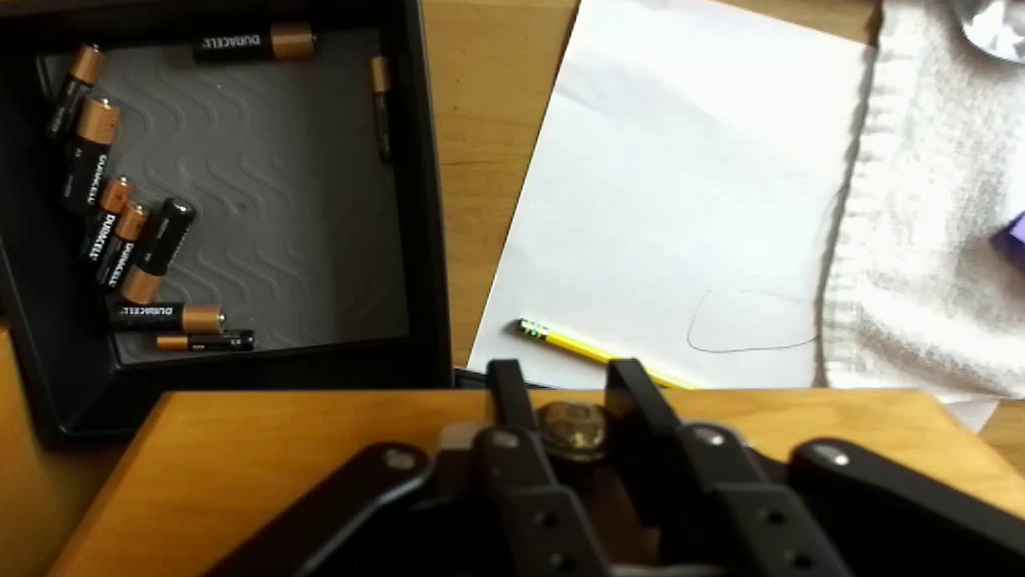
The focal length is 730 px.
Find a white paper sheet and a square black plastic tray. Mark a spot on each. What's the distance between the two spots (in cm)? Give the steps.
White paper sheet: pixel (665, 250), depth ~ 34.4 cm
Square black plastic tray: pixel (351, 324), depth ~ 33.9 cm
Difference in the image plane ~ 15.1 cm
Depth difference = 34.4 - 33.9 = 0.5 cm
Distance = sqrt(difference in the image plane**2 + depth difference**2) = sqrt(15.1**2 + 0.5**2) = 15.1 cm
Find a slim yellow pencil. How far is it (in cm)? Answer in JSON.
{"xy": [528, 326], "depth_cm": 35.6}
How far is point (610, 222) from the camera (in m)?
0.337
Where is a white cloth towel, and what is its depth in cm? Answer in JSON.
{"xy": [939, 321], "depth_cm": 35.8}
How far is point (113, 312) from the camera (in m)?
0.319
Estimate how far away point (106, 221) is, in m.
0.305
